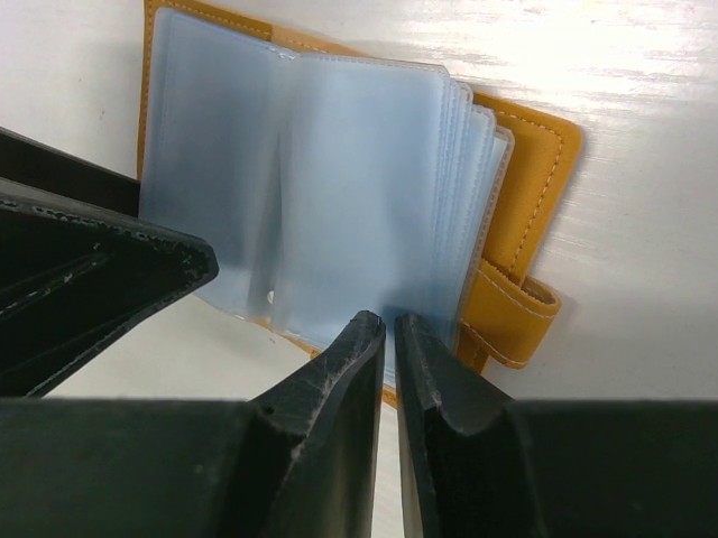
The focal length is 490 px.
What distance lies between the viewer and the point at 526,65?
0.400 ft

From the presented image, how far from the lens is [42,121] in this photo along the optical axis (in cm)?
24.4

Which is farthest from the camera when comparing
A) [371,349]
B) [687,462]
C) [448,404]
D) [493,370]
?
[493,370]

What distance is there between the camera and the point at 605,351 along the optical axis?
12.7 cm

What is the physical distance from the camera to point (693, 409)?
0.105 feet

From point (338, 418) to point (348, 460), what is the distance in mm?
17

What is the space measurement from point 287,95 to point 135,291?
7.6 centimetres

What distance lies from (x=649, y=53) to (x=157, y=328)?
21.8 cm

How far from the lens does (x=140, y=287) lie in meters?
0.149

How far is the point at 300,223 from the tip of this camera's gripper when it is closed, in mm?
45

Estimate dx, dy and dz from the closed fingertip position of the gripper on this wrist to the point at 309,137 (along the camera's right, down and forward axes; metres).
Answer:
(-0.025, -0.058, 0.002)

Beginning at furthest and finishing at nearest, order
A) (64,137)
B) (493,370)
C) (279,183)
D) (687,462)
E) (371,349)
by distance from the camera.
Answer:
(64,137), (279,183), (493,370), (371,349), (687,462)

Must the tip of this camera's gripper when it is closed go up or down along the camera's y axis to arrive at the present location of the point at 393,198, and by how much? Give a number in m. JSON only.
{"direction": "up", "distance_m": 0.038}

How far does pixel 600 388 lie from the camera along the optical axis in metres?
0.130

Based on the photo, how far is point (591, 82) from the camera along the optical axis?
0.115 meters

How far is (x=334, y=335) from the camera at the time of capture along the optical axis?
16.5cm

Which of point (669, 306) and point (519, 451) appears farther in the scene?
point (669, 306)

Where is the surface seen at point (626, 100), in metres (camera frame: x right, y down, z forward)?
(0.065, -0.041, 0.111)

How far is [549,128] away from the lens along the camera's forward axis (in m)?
0.121

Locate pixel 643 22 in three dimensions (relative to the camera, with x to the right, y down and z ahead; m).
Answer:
(0.066, -0.057, 0.106)

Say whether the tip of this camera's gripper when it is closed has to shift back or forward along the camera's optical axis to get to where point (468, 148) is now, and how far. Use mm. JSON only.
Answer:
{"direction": "back", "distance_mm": 21}

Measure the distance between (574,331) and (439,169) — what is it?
5.9 cm

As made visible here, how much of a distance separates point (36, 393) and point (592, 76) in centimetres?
16.3

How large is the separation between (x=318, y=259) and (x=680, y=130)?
0.108 meters

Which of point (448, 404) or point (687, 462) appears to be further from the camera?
point (448, 404)

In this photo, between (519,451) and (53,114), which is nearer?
(519,451)

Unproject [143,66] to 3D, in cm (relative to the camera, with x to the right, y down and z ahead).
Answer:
(-8.5, -8.0, 19.7)
